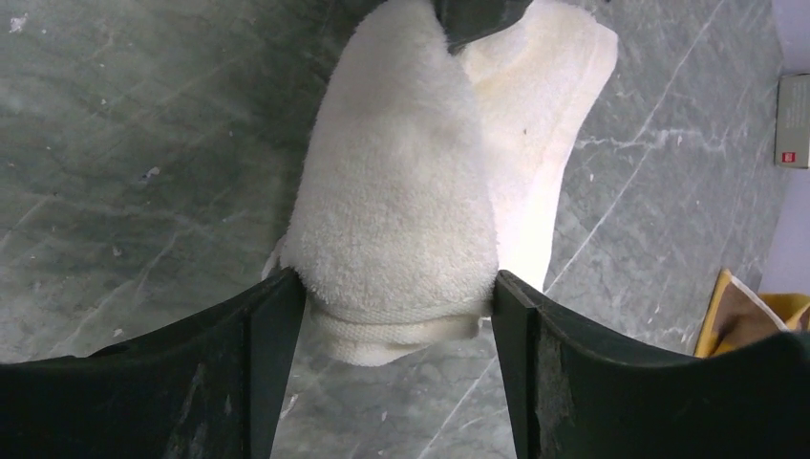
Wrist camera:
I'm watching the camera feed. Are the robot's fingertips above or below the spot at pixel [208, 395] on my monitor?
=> Above.
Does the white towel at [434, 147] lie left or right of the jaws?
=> Right.
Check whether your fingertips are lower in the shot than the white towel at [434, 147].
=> Yes.
